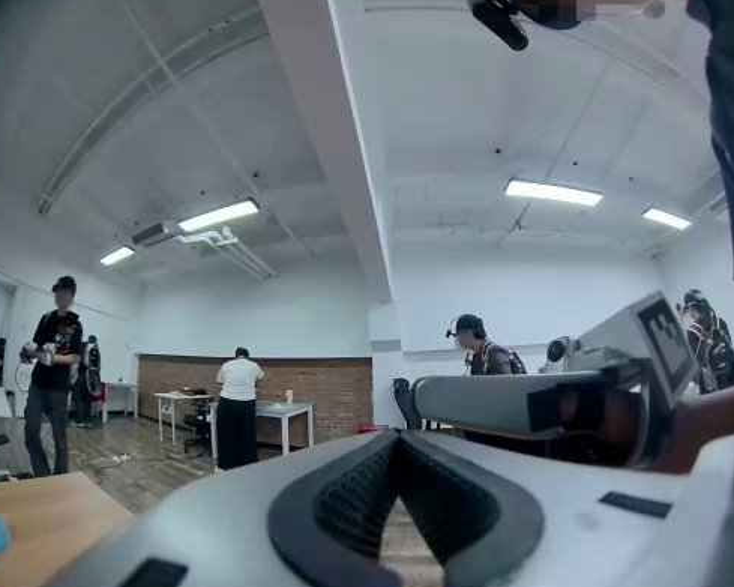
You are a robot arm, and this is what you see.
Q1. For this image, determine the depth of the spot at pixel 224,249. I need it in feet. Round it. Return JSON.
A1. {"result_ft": 11}

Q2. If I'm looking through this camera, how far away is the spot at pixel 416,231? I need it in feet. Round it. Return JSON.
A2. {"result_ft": 11}

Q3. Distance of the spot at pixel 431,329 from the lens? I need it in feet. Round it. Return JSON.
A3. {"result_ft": 10}

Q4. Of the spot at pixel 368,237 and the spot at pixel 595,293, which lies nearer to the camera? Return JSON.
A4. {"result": "spot at pixel 368,237"}

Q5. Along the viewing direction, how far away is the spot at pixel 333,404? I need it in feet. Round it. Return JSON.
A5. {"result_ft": 10}

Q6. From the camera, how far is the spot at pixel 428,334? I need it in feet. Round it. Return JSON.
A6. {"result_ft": 10}

